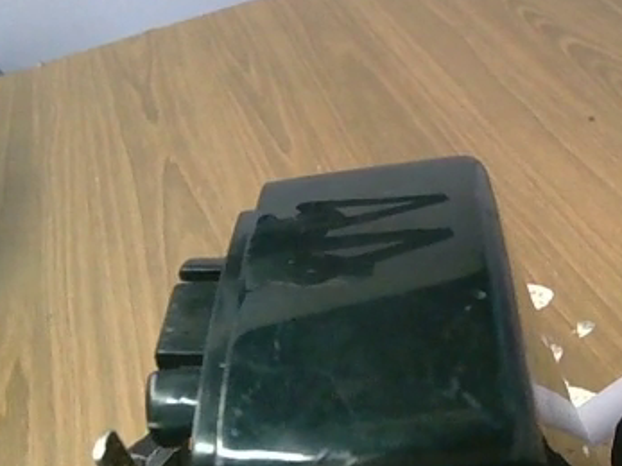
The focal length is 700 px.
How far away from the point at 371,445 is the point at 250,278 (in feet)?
0.086

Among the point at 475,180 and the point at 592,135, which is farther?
the point at 592,135

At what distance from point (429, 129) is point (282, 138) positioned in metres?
0.093

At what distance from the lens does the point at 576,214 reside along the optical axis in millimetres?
339

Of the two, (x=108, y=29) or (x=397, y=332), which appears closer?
(x=397, y=332)

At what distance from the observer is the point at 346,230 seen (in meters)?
0.084

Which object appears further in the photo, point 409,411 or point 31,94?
point 31,94

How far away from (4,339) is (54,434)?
0.244 feet

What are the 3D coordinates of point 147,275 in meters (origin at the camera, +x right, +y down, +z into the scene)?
(-0.083, 0.022, 0.379)

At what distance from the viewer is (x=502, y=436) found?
2.41 inches

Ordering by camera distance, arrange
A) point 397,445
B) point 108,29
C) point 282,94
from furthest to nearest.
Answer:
1. point 108,29
2. point 282,94
3. point 397,445

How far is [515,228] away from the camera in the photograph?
13.45 inches

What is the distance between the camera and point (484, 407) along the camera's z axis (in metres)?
0.063

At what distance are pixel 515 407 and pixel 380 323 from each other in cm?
1.6

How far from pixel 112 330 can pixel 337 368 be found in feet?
0.992

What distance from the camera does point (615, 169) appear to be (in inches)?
14.01

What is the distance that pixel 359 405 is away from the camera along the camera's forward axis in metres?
0.067

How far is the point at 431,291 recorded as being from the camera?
0.074 meters

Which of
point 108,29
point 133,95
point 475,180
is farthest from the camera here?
point 108,29

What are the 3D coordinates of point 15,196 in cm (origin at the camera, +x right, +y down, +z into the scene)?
(-18.3, -2.3, 46.5)

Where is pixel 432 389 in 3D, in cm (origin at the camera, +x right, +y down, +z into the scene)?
(1.2, 1.5, 6.5)

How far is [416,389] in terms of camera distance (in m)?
0.066

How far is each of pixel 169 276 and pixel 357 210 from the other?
0.982 ft
